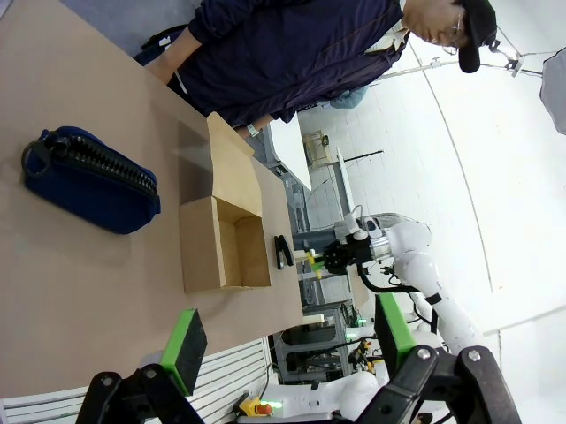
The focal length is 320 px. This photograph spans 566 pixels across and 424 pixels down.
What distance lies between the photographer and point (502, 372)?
3081 millimetres

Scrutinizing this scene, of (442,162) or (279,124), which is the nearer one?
(279,124)

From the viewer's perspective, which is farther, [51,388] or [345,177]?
[345,177]

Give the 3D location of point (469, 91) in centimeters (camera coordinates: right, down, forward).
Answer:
(283.2, -191.4, 407.2)

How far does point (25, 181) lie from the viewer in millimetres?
314

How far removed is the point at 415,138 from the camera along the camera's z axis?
4.305m

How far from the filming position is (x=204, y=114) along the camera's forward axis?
2.868 feet

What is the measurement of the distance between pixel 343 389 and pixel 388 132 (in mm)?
4224

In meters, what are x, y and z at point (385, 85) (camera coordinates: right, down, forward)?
(1.621, -2.100, 4.660)

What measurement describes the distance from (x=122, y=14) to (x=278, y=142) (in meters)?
1.391

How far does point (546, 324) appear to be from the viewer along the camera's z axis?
9.739ft

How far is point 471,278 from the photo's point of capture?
3590mm

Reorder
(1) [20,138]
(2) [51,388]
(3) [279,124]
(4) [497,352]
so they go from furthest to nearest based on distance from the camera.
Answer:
(4) [497,352] > (3) [279,124] > (1) [20,138] > (2) [51,388]

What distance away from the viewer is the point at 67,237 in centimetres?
37.1

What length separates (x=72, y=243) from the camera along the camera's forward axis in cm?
37.6

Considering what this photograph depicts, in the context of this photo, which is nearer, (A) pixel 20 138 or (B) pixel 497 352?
(A) pixel 20 138

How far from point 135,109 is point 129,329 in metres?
0.405

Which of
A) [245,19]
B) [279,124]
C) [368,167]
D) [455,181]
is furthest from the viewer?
[368,167]

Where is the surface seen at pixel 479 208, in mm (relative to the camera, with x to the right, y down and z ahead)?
(2621, -116, 3742)

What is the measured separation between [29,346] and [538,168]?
16.604 ft

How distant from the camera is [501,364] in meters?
3.119

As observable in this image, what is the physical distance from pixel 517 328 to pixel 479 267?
0.995 meters

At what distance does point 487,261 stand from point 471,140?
1.705m
